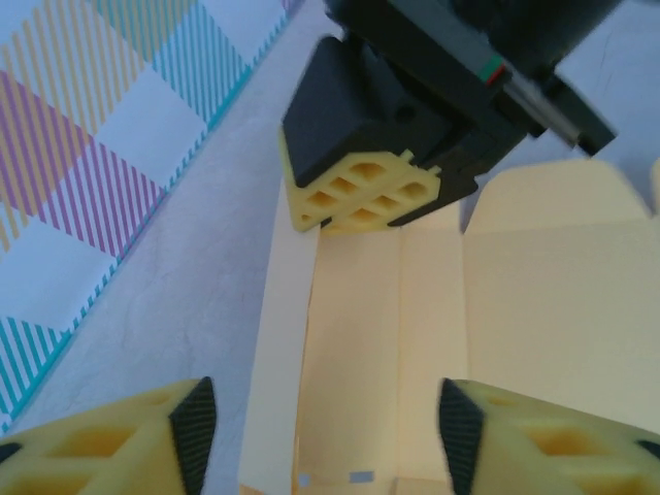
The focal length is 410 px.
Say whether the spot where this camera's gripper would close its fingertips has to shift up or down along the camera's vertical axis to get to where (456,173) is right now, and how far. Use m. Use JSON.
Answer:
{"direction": "up", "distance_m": 0.058}

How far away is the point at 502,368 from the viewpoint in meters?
0.224

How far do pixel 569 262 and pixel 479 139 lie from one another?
0.526ft

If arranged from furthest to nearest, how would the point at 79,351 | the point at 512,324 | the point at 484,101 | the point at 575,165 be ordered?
1. the point at 79,351
2. the point at 575,165
3. the point at 512,324
4. the point at 484,101

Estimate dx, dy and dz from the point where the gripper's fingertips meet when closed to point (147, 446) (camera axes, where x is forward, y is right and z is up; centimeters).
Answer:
(-3.1, -2.8, 0.5)

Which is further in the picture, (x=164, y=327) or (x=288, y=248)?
(x=164, y=327)

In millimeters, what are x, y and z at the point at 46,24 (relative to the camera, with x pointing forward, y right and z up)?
(312, -216, 175)

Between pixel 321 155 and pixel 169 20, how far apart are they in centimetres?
35.7

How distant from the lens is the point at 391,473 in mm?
221

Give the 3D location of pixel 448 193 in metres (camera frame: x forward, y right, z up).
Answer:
(0.135, 0.041, 0.019)

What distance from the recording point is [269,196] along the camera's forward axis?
1.157 ft

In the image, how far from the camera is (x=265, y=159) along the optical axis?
1.229 ft

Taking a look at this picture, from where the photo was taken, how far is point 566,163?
0.840ft

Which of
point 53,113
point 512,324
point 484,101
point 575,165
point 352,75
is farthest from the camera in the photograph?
point 53,113

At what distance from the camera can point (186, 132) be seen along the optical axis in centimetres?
43.3

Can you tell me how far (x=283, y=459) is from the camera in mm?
132

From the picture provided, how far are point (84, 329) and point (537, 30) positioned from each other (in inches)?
16.29

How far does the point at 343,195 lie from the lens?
13.7 cm

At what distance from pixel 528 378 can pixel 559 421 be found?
0.167 metres

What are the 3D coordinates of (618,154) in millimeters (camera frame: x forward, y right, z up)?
(248, 182, 59)

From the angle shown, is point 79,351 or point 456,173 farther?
point 79,351

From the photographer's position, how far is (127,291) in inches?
14.75

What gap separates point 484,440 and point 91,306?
16.39 inches

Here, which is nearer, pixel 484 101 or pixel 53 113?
pixel 484 101

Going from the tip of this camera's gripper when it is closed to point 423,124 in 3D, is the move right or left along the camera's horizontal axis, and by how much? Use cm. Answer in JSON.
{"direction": "right", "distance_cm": 2.6}

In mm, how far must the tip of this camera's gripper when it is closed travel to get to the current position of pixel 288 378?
52

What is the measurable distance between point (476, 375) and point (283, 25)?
1.431 ft
